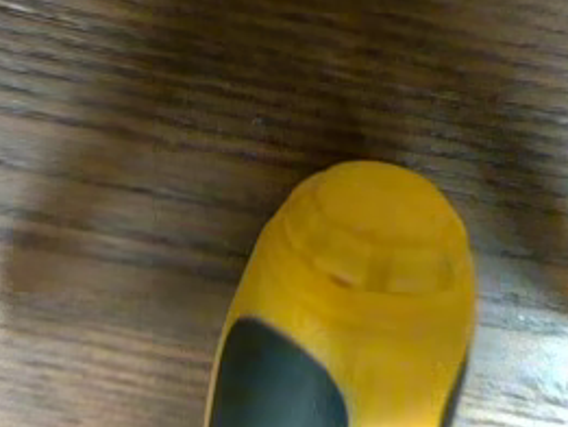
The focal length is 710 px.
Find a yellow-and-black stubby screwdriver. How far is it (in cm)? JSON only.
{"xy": [351, 312], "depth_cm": 7.2}
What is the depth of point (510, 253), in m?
0.103
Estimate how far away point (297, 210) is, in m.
0.077
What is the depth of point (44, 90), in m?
0.095
